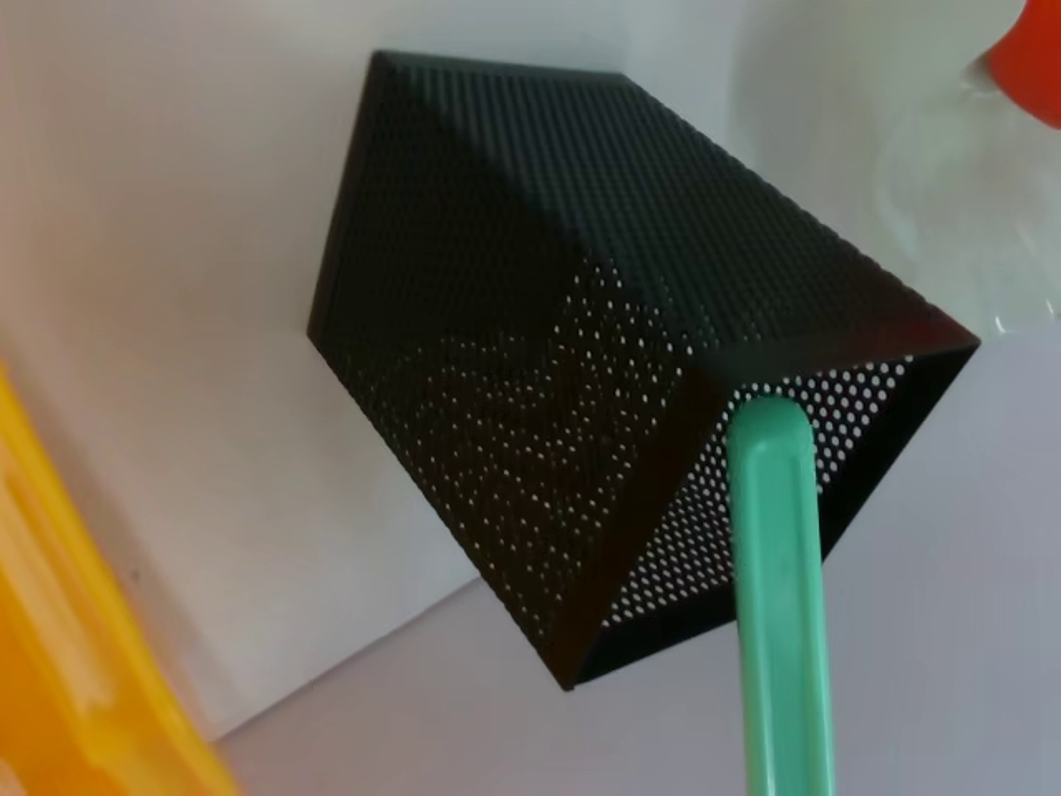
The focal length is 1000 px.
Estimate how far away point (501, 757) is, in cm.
32.4
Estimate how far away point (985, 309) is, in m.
0.355
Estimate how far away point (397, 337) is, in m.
0.208
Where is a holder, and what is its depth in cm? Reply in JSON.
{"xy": [547, 382], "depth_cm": 17.3}
